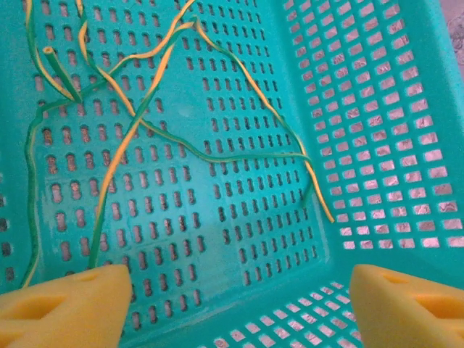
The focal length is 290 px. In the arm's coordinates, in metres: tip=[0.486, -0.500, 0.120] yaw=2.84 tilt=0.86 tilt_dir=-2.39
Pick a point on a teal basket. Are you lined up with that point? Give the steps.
Teal basket: pixel (235, 266)
Where the gripper would land if lowered straight down: (165, 268)
Error right in the picture ~ 0.047 m
Error up in the picture ~ 0.001 m
Picture right, in the arm's axes = (cos(yaw), sin(yaw)) = (cos(2.84), sin(2.84)) = (-0.955, 0.297)
Picture up, in the arm's axes = (-sin(yaw), cos(yaw)) = (-0.297, -0.955)
Move = error right * picture right + error up * picture up = 0.047 * (-0.955, 0.297) + 0.001 * (-0.297, -0.955) = (-0.045, 0.013) m
Target = tip + move = (0.486, -0.500) + (-0.045, 0.013) = (0.441, -0.487) m
Distance to move = sqrt((-0.045)**2 + 0.013**2) = 0.047 m
Lined up (within 0.02 m)? 0.047 >= 0.02, so no
